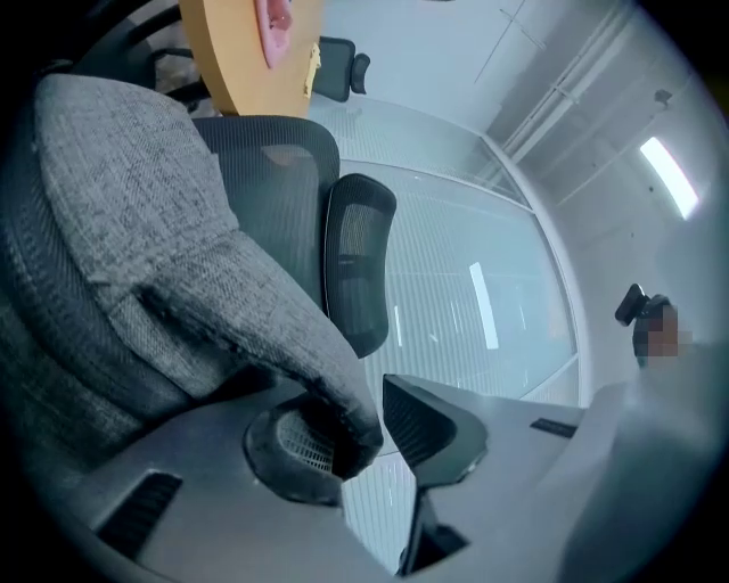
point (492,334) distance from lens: 58.9 centimeters
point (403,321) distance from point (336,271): 29.9 centimeters
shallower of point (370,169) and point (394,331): point (394,331)
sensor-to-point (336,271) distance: 31.4 centimeters
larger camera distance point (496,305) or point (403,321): point (496,305)
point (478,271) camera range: 66.4 centimeters
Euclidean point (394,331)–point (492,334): 43.6 centimeters
